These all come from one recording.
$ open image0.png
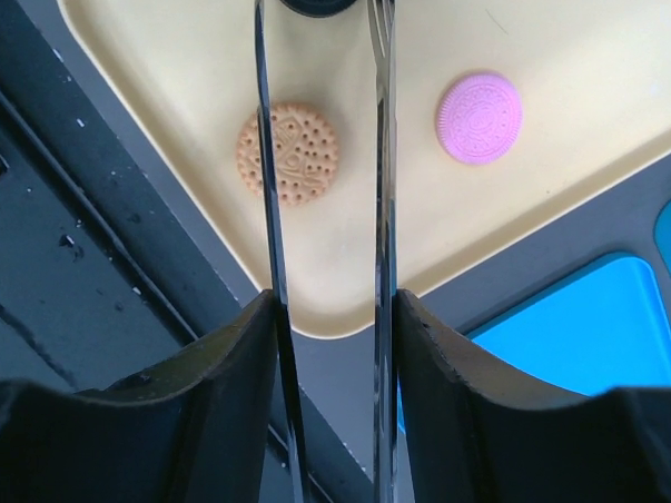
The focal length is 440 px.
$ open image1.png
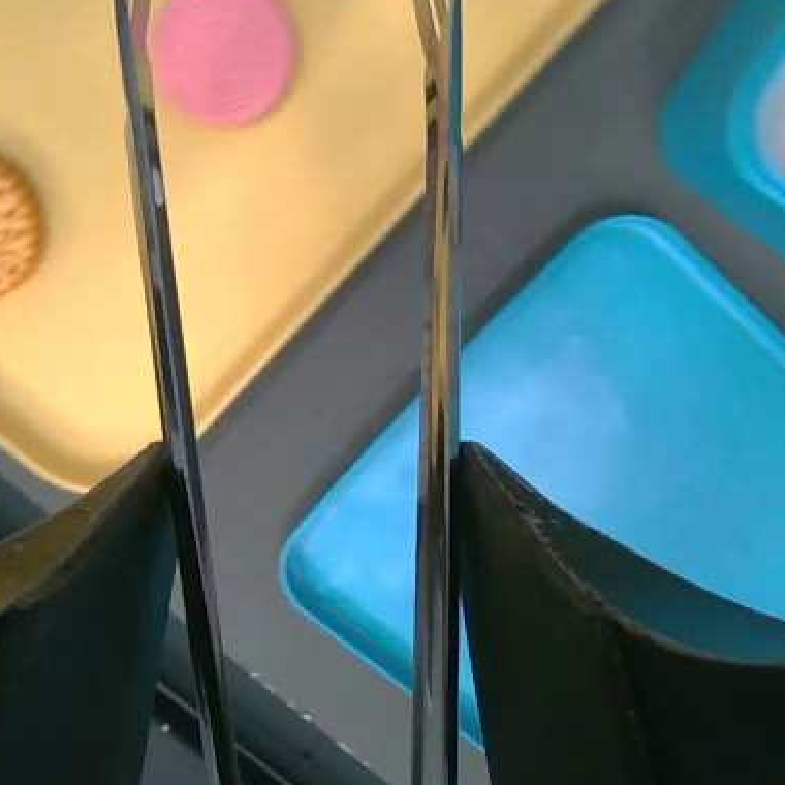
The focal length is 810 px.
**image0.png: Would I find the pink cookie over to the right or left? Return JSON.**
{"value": "right"}

